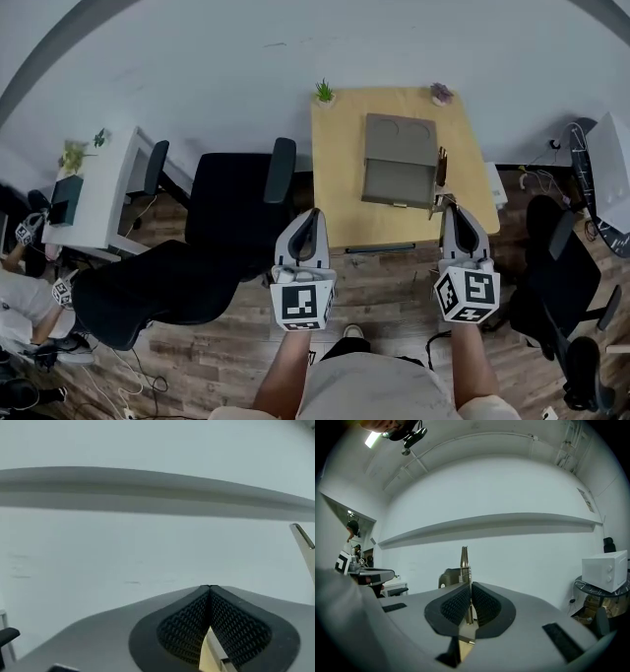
Along the viewing direction, how far away is the spot at pixel (261, 449) (millimetres)? No need to be exact. Answer in a sentence. The distance between the lens and the spot at pixel (261, 449) is 666 mm.
Along the viewing direction, how far away is the spot at pixel (124, 535) (millimetres)? No need to be exact. Answer in a sentence. The distance between the lens and the spot at pixel (124, 535) is 744 mm.
Along the viewing direction, how far away is the spot at pixel (285, 485) (millimetres)? No need to be exact. Answer in a sentence. The distance between the lens and the spot at pixel (285, 485) is 640 mm.
Along the viewing direction, how far away is the spot at pixel (277, 479) (millimetres)? No need to be exact. Answer in a sentence. The distance between the lens and the spot at pixel (277, 479) is 641 mm.
Along the viewing direction, how far away is the spot at pixel (80, 483) (millimetres)? No need to be exact. Answer in a sentence. The distance between the lens and the spot at pixel (80, 483) is 760 mm.
Along the viewing direction, how far away is the spot at pixel (303, 438) (millimetres)? No need to be exact. Answer in a sentence. The distance between the lens and the spot at pixel (303, 438) is 744 mm.
